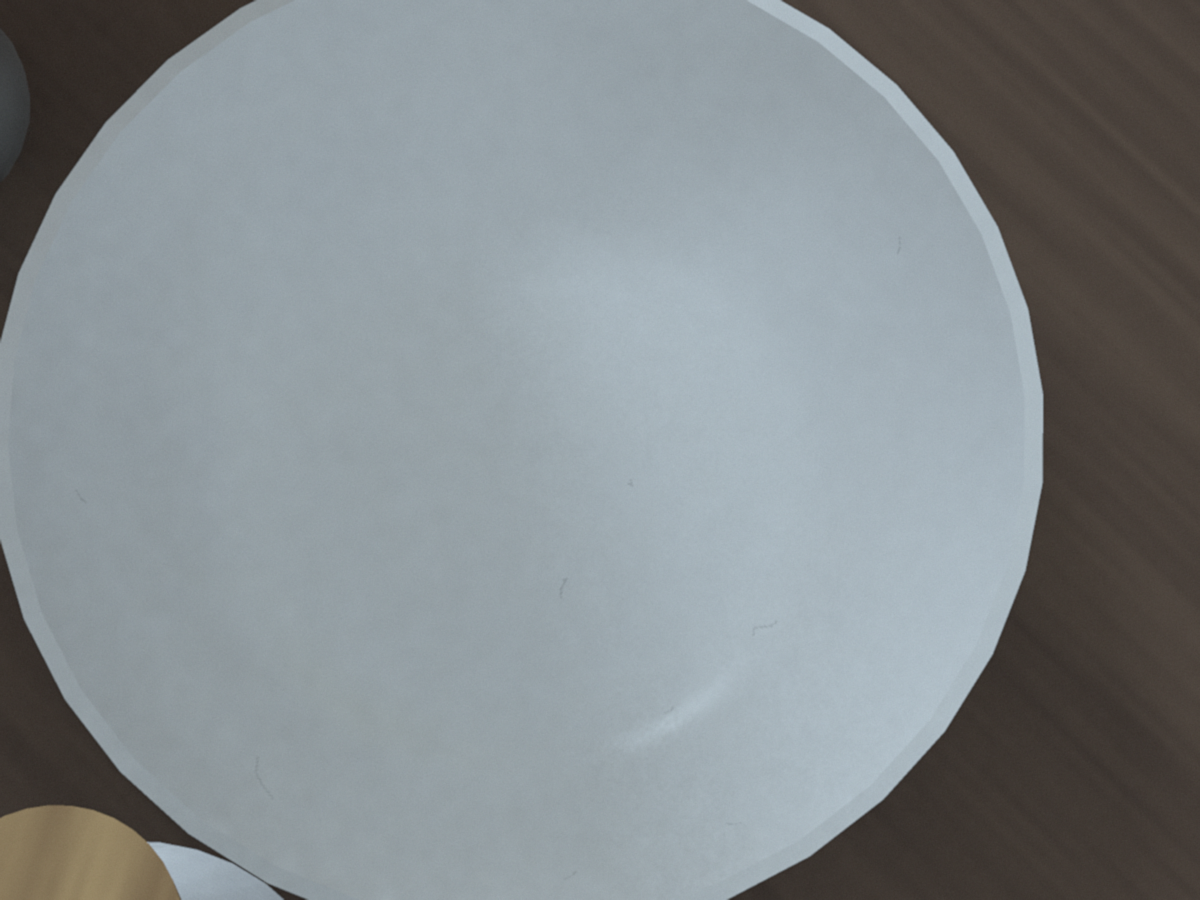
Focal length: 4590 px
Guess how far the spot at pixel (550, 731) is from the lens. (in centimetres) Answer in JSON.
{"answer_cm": 77}

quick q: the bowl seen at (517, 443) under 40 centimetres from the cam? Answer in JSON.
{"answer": false}

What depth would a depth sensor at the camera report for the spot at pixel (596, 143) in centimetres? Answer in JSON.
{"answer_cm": 79}

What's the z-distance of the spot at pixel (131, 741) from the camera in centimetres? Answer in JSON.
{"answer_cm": 73}

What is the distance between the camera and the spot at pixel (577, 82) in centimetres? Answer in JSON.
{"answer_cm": 79}

